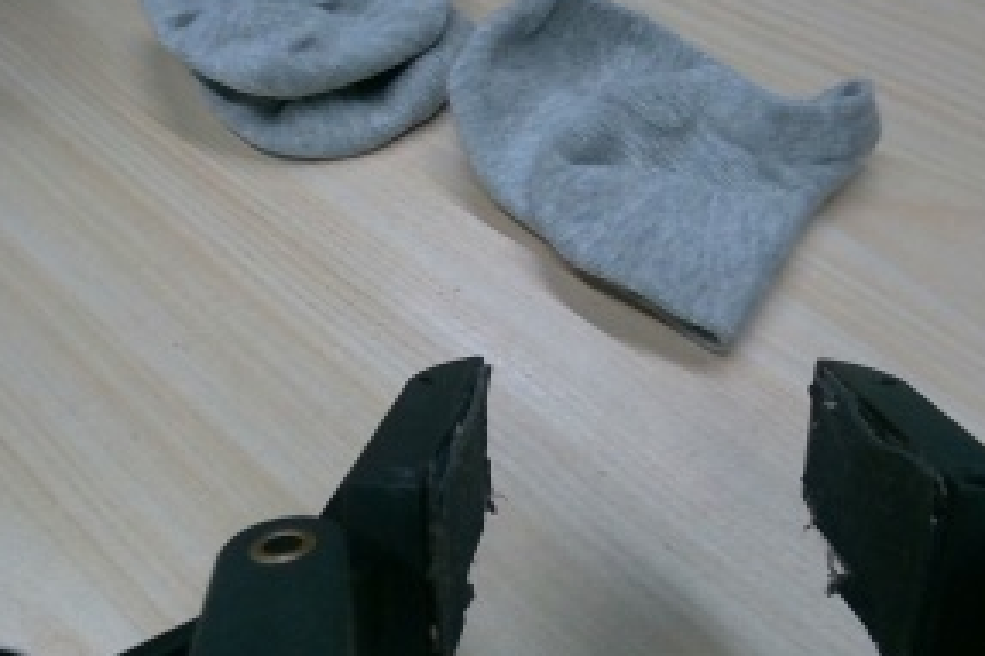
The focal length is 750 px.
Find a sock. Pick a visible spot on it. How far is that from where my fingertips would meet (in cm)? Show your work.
Where the fingertips would meet: pixel (641, 410), depth ≈ 11.2 cm
Sock: pixel (667, 170), depth ≈ 17.9 cm
Ahead = object depth - fingertip depth = 17.9 - 11.2 = 6.7 cm
Right of the fingertips ≈ 1.2 cm
Down from the fingertips ≈ -5.4 cm
Distance = √(ahead² + right² + down²) = √(6.7² + 1.2² + (-5.4)²) = 8.7 cm
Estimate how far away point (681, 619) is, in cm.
12.9
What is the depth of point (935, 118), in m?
0.206
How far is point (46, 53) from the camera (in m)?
0.212
